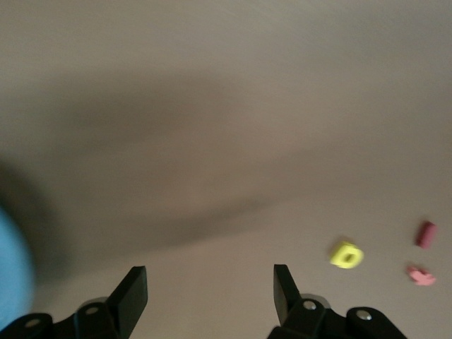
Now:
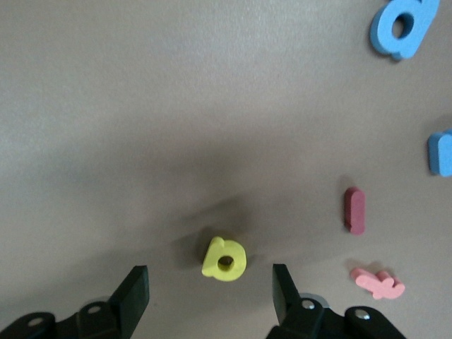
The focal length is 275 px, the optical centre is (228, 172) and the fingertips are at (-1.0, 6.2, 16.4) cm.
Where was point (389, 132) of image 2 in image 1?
out of view
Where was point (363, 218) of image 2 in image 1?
[429, 240]
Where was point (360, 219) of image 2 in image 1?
[428, 240]
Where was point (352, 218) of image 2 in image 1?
[423, 239]
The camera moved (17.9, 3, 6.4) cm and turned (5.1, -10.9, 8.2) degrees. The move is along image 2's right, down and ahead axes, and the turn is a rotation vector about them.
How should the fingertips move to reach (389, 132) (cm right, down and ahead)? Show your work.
In image 1: out of view, so can't triangulate
Depth by eye ≈ 14.9 cm
Right of the camera = (x − centre x) × depth ÷ focal length = (389 − 228) × 14.9 ÷ 275 = 8.7 cm
Down from the camera = (y − centre y) × depth ÷ focal length = (132 − 172) × 14.9 ÷ 275 = -2.2 cm
From the fingertips = (right, down, depth) − fingertips = (8.7, -2.2, 14.9) − (-1.0, 6.2, 16.4) = (9.7, -8.4, -1.5) cm
Between the fingers? no
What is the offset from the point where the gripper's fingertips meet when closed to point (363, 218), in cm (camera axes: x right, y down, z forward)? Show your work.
In image 1: (429, 240)
Lens distortion: small
Without the rotation = (429, 240) rotated by (-5.1, 10.9, -8.2) degrees = (542, 242)
Parallax in x = 542 − 363 = 179 px
Pixels from centre = 542 − 228 = 314 px
Depth = (focal length × move right − pixels from centre × move ahead) ÷ parallax = (275 × 17.9 − 314 × 6.4) ÷ 179 = (4922.5 − 2009.6) ÷ 179 = 2912.9 ÷ 179 = 16.3 cm
Right of the camera = (x − centre x) × depth ÷ focal length = (363 − 228) × 16.3 ÷ 275 = 8.0 cm
Down from the camera = (y − centre y) × depth ÷ focal length = (218 − 172) × 16.3 ÷ 275 = 2.7 cm
From the fingertips = (right, down, depth) − fingertips = (8.0, 2.7, 16.3) − (-1.0, 6.2, 16.4) = (9.0, -3.5, -0.1) cm
Between the fingers? no
